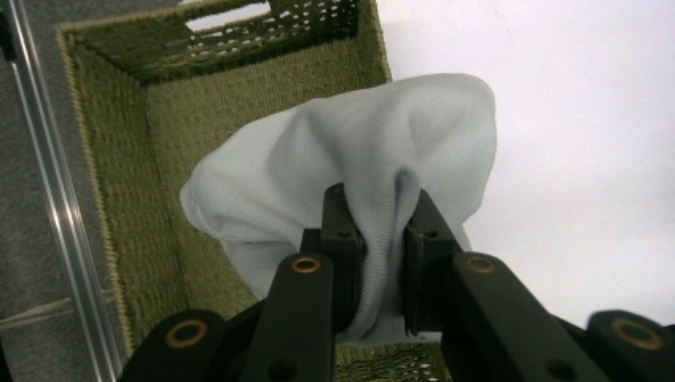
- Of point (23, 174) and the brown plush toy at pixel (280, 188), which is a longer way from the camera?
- This photo doesn't show any brown plush toy.
- Tell me the distance from the camera to the basket at pixel (199, 112).
- 0.386 m
